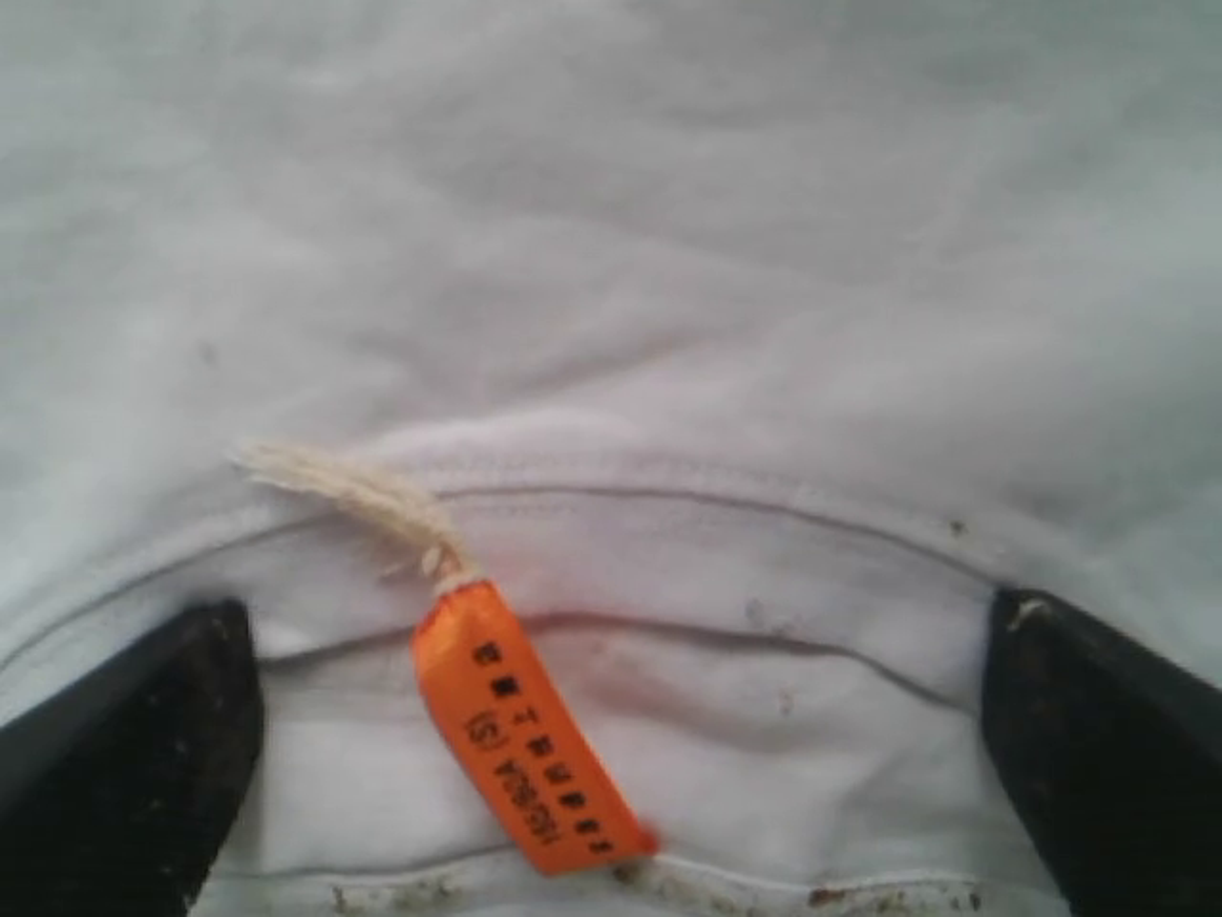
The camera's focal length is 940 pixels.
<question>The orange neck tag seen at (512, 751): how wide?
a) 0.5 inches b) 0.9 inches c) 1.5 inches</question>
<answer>a)</answer>
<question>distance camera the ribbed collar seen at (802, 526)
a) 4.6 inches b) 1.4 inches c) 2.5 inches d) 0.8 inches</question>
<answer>a)</answer>
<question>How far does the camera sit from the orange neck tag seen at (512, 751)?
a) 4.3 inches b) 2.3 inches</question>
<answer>a)</answer>
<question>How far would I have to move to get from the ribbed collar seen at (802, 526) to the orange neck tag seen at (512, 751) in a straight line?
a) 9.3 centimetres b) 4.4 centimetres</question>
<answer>b)</answer>
